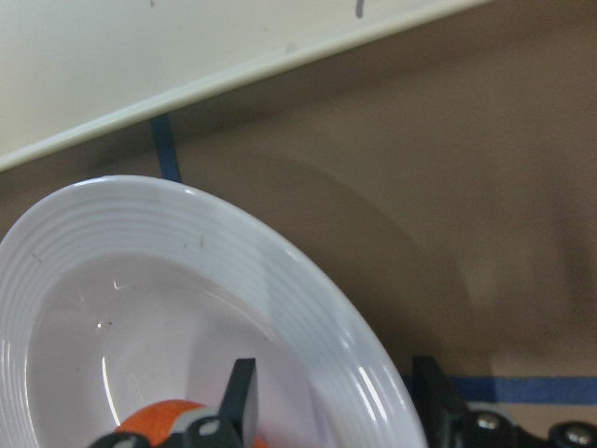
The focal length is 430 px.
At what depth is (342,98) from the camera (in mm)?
151

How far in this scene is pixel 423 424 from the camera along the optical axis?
140 millimetres

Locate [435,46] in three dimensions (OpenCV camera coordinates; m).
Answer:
(0.042, -0.056, 0.137)

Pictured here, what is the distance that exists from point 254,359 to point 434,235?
7.5 centimetres

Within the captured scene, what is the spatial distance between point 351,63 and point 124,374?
0.175 meters

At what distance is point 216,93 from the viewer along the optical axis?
6.65 inches

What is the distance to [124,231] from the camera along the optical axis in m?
0.165

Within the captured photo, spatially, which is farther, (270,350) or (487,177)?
(270,350)

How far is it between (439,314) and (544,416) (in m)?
0.047

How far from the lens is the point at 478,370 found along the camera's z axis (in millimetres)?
148

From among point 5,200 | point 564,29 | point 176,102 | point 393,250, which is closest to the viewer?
point 564,29

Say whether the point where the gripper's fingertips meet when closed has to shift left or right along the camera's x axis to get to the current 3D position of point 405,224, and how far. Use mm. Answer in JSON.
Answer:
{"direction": "right", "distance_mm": 24}

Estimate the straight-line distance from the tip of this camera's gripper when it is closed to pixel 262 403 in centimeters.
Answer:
3.9

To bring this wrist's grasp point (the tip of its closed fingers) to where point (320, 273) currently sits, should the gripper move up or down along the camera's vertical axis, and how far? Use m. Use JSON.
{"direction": "up", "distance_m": 0.044}

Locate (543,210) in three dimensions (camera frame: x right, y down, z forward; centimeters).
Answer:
(7.4, -0.3, 13.3)

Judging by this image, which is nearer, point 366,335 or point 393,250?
point 366,335

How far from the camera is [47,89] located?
206 mm

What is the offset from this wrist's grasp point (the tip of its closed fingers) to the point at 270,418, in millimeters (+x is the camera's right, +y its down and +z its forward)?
(-25, 23, 23)

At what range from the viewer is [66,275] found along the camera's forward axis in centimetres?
18.4

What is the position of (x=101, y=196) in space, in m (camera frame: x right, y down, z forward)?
(-0.077, -0.009, 0.163)

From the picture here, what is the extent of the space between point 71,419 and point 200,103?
0.169 m

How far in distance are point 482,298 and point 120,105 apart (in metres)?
0.166

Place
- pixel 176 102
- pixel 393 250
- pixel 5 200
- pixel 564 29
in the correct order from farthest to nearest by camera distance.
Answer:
pixel 5 200
pixel 176 102
pixel 393 250
pixel 564 29

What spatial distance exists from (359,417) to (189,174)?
115 mm

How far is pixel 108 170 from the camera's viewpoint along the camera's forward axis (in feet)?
0.663

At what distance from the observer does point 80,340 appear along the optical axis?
206 millimetres

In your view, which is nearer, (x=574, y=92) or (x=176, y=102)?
(x=574, y=92)
